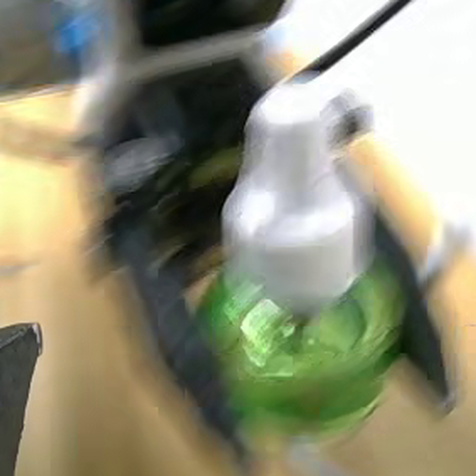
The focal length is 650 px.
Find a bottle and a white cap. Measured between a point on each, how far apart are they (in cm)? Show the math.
Bottle: pixel (300, 315), depth ≈ 15.1 cm
White cap: pixel (296, 221), depth ≈ 13.6 cm
Gap across the image ≈ 2.1 cm
Depth gap = 15.1 - 13.6 = 1.5 cm
Total distance = √(gap across the image² + depth gap²) = √(2.1² + 1.5²) = 2.6 cm
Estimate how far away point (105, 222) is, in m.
0.186
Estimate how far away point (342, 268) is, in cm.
14.2
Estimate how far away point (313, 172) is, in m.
0.133
